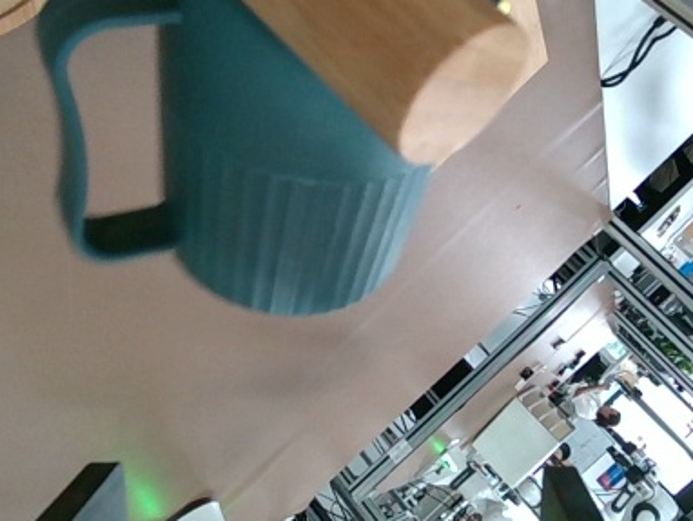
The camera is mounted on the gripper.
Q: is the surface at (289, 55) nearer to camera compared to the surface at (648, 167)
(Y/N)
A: Y
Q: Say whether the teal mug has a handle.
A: Yes, it does.
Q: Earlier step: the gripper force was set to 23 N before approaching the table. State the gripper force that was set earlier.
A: 23 N
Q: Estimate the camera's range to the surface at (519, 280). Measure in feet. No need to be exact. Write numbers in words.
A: five feet
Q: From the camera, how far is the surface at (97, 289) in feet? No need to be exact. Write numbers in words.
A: two feet
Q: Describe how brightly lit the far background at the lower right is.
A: It is very bright, with some areas washed out.
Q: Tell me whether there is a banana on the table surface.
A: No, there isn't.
